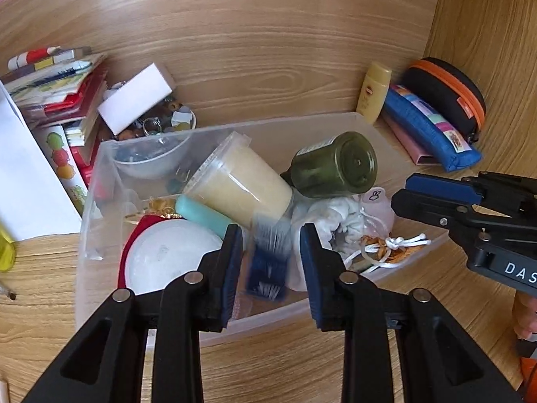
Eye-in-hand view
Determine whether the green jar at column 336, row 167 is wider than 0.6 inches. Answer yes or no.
yes

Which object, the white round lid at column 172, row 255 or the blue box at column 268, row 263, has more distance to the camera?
the blue box

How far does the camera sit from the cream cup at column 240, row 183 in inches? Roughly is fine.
approx. 6 inches

